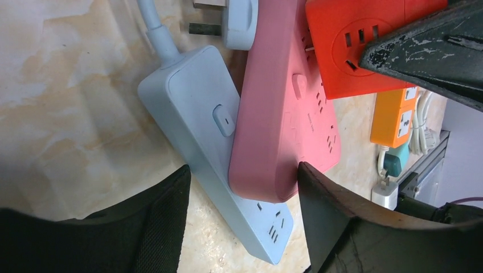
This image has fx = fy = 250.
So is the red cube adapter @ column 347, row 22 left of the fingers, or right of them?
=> Right.
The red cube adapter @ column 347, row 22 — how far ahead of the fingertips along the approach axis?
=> About 0.040 m.
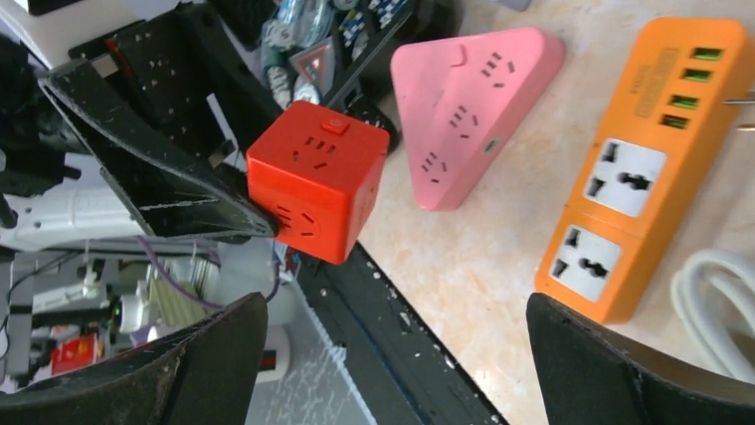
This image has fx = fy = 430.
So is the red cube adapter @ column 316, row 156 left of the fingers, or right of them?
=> Left.
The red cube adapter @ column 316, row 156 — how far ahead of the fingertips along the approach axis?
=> About 0.093 m.
